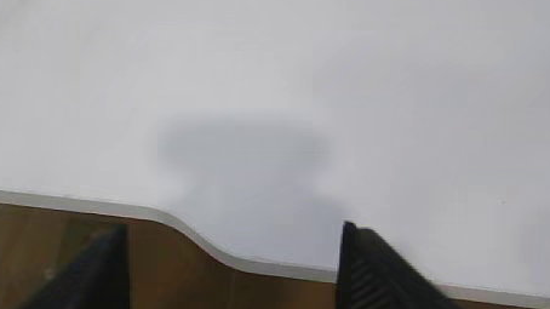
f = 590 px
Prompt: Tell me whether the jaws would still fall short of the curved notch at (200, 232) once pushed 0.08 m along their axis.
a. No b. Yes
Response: b

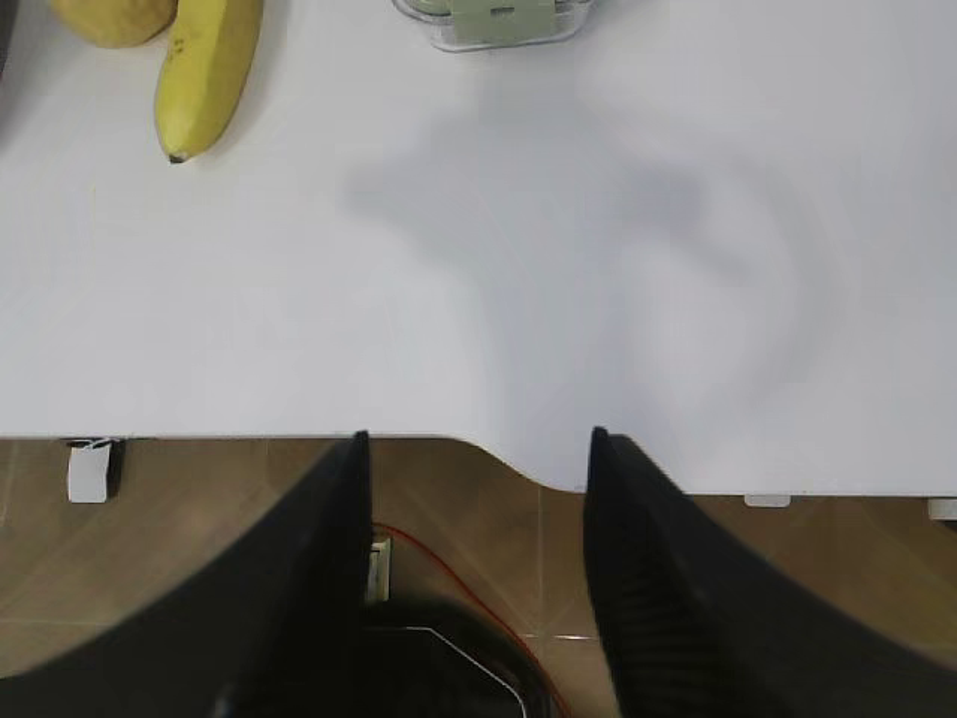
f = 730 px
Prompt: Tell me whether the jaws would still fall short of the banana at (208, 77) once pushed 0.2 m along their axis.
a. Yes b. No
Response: a

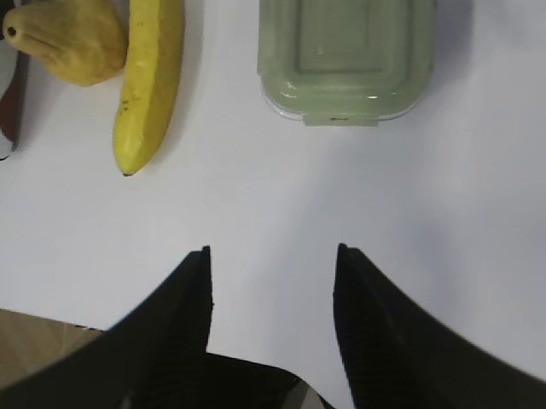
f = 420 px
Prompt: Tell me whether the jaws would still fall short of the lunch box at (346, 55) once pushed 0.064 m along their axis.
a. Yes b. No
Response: a

